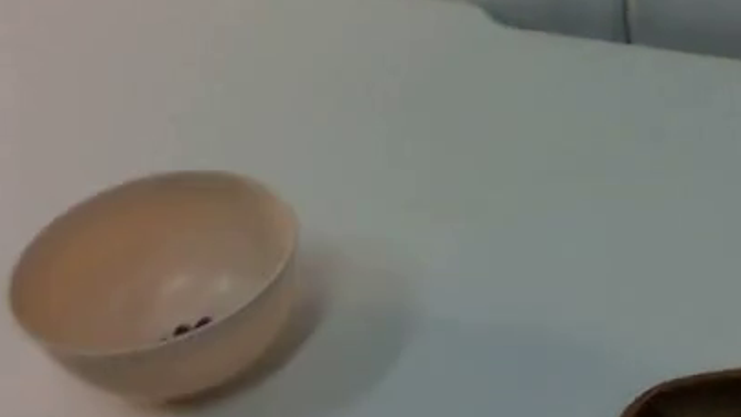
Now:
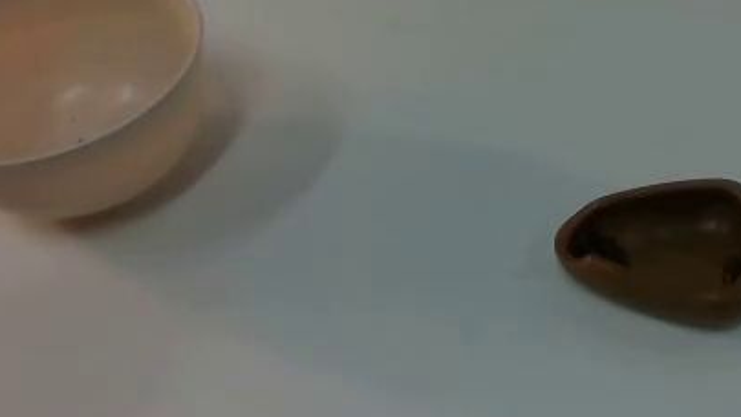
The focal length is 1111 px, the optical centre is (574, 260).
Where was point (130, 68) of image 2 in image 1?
[229, 260]
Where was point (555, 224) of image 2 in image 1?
[617, 408]
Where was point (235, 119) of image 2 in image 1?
[321, 307]
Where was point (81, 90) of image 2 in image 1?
[183, 280]
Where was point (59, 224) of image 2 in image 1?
[162, 403]
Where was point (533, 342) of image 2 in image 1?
out of view
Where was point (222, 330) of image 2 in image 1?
out of view
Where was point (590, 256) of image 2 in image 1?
out of view
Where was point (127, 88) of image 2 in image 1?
[224, 278]
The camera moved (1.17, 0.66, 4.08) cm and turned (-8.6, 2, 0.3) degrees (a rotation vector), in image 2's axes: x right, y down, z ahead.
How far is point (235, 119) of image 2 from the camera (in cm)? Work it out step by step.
Same point in image 1: (321, 307)
Lens distortion: small
Corrected for the turn = (321, 307) rotated by (8.6, -2, -0.3) degrees = (278, 141)
Disparity in x = 278 - 235 = 43 px
Pixels from centre = 278 - 574 = -296 px
Depth = (focal length * move right - pixels from centre * move ahead) / disparity = (1111 * 1.17 - (-296) * 4.08) / 43 = (1299.87 - (-1207.68)) / 43 = 2507.55 / 43 = 58.3 cm
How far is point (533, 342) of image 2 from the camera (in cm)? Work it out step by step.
Same point in image 1: out of view, so can't triangulate
Estimated depth: about 47.9 cm
